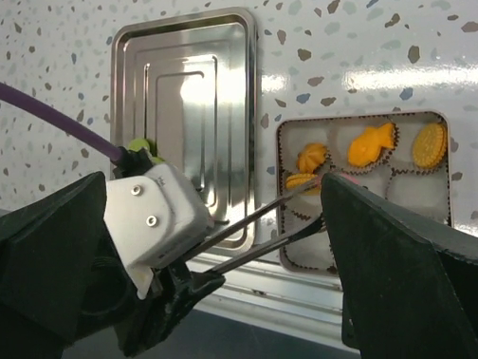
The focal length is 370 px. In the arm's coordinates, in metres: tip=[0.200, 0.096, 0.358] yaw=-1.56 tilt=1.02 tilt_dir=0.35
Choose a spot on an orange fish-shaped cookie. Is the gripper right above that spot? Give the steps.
Orange fish-shaped cookie: at (363, 152)
Going straight down, the gripper lands at: (347, 165)
Offset right in the picture ≈ 0.019 m
Offset up in the picture ≈ 0.015 m
Picture right, in the arm's axes = (cos(yaw), sin(yaw)) = (cos(-1.56), sin(-1.56)) = (0.011, -1.000)
Picture up, in the arm's axes = (-sin(yaw), cos(yaw)) = (1.000, 0.011)
Move = offset right * picture right + offset up * picture up = 0.019 * (0.011, -1.000) + 0.015 * (1.000, 0.011) = (0.015, -0.019) m
Goal = tip + move = (0.200, 0.096) + (0.015, -0.019) = (0.215, 0.077) m
Length of the move = sqrt(0.015^2 + (-0.019)^2) = 0.024 m
Lined up (within 0.02 m)? 0.024 >= 0.02, so no
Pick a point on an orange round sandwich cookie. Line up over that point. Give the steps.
Orange round sandwich cookie: at (429, 150)
Going straight down, the gripper lands at: (347, 165)
Offset right in the picture ≈ 0.084 m
Offset up in the picture ≈ 0.017 m
Picture right, in the arm's axes = (cos(yaw), sin(yaw)) = (cos(-1.56), sin(-1.56)) = (0.011, -1.000)
Picture up, in the arm's axes = (-sin(yaw), cos(yaw)) = (1.000, 0.011)
Move = offset right * picture right + offset up * picture up = 0.084 * (0.011, -1.000) + 0.017 * (1.000, 0.011) = (0.018, -0.084) m
Goal = tip + move = (0.200, 0.096) + (0.018, -0.084) = (0.218, 0.012) m
Length of the move = sqrt(0.018^2 + (-0.084)^2) = 0.086 m
Lined up before the move (within 0.02 m)? 0.086 >= 0.02, so no
